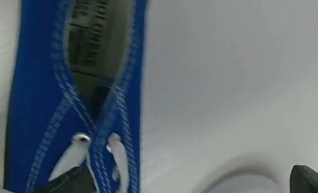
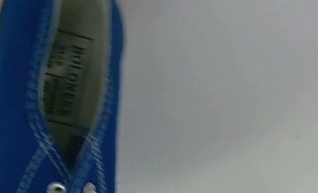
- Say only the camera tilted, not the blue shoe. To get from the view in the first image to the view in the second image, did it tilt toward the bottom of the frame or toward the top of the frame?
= toward the top of the frame
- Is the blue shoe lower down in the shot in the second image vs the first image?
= yes
